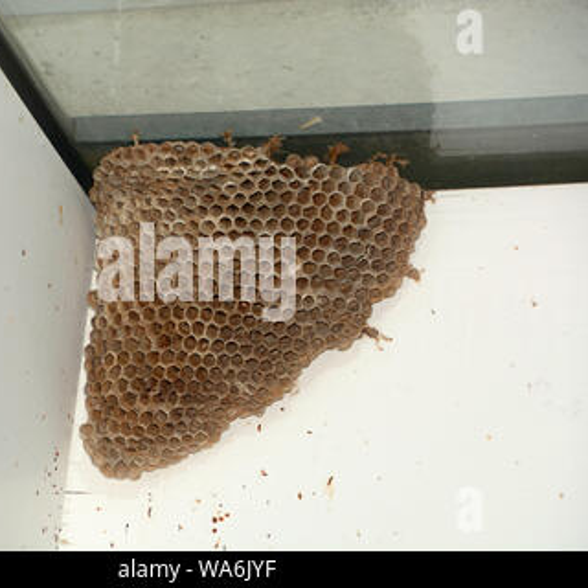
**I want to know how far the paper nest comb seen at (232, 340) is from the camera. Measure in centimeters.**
49.9 cm.

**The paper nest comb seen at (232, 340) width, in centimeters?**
12.5 cm.

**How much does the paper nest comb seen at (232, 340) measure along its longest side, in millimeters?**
180 mm.

